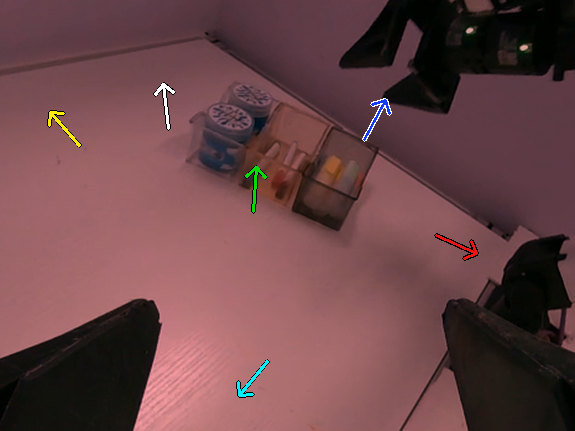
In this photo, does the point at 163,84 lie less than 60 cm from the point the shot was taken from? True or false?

false

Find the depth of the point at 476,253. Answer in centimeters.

about 72.7 cm

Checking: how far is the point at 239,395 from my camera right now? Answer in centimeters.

about 44.2 cm

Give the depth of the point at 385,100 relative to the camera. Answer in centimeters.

about 61.3 cm

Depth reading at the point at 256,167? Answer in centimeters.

about 66.4 cm

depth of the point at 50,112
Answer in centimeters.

about 66.9 cm

